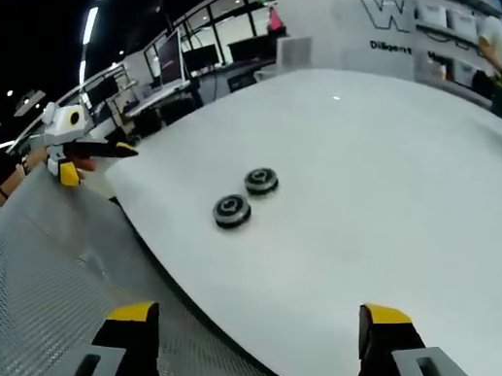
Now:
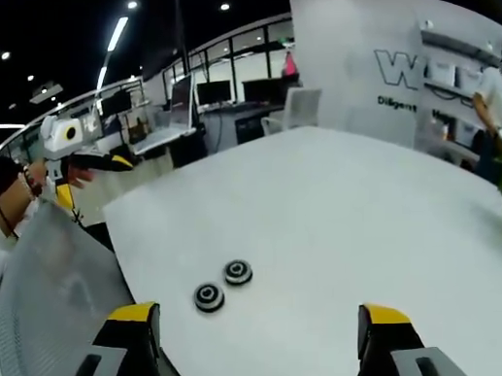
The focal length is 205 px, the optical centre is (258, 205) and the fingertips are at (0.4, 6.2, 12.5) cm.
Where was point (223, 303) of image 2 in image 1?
[249, 214]
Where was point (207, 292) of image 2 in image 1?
[229, 204]
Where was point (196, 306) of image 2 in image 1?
[217, 223]
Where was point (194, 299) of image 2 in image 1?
[214, 215]
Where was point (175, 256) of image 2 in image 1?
[186, 185]
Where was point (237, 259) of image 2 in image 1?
[258, 169]
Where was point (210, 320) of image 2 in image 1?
[233, 237]
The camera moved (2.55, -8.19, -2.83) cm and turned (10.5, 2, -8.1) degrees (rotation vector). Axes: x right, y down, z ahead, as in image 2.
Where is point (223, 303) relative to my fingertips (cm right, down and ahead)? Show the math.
Match in image 1: (249, 214)
Lens distortion: too large to triangulate
Depth by eye ≈ 25.3 cm
Right of the camera ≈ -4.8 cm
Down from the camera ≈ 13.2 cm
Offset = (right, down, depth) - fingertips = (-4.8, 13.2, 25.3) - (0.4, 6.2, 12.5) = (-5.2, 7.0, 12.8) cm
If I closed now, would that point be between the fingertips? no
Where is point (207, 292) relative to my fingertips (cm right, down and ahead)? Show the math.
Match in image 1: (229, 204)
Lens distortion: too large to triangulate
Depth by eye ≈ 25.5 cm
Right of the camera ≈ -7.0 cm
Down from the camera ≈ 11.8 cm
Offset = (right, down, depth) - fingertips = (-7.0, 11.8, 25.5) - (0.4, 6.2, 12.5) = (-7.4, 5.6, 13.0) cm
If I closed now, would that point be between the fingertips? no
